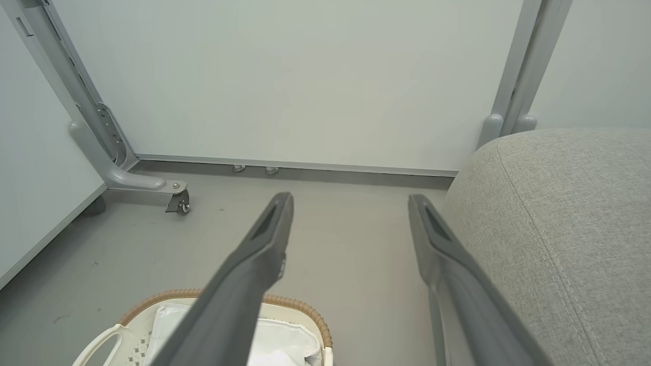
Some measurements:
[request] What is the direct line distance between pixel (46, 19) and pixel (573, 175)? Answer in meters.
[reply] Just about 1.056 m.
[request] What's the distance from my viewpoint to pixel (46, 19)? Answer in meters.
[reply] Roughly 0.689 m.
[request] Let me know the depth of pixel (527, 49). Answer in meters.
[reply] 0.560 m or so.
